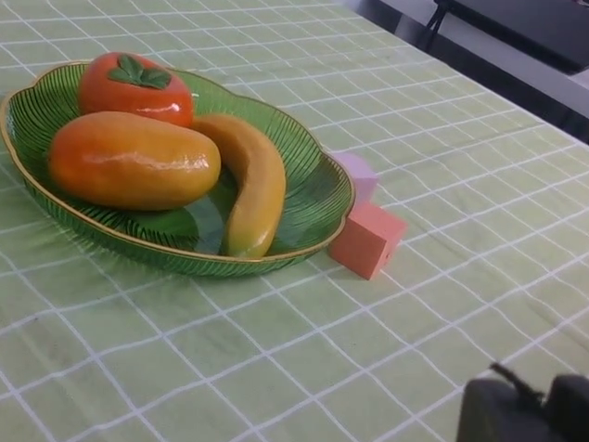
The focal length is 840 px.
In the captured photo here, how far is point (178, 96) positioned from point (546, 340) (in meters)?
0.317

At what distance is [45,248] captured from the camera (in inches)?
20.48

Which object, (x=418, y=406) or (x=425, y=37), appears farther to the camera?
(x=425, y=37)

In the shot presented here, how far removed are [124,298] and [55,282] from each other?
4.3 centimetres

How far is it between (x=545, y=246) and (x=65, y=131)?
17.24 inches

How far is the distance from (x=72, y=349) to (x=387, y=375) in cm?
19.9

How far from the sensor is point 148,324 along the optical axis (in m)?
0.496

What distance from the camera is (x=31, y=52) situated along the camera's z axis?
729 millimetres

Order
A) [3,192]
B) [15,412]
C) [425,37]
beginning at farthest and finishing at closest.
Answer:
[425,37], [3,192], [15,412]

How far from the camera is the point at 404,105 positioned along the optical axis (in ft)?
3.067

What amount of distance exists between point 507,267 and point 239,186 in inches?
9.84

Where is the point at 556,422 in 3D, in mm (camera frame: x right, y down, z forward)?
(31, 24, 105)

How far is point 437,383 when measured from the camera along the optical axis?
1.790ft

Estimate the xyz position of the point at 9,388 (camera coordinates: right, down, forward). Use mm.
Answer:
(-145, 85, 415)

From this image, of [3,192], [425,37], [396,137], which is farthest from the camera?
[425,37]

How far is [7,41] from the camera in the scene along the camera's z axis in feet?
2.441

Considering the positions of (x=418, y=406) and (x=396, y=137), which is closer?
(x=418, y=406)

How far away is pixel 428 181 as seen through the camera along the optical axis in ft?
2.578

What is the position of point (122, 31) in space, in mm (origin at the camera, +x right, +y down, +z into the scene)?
(-176, -196, 850)

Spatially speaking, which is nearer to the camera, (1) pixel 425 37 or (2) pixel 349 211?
(2) pixel 349 211

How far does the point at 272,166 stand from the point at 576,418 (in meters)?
0.477

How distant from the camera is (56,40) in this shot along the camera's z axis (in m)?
0.765

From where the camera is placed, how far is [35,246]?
518mm
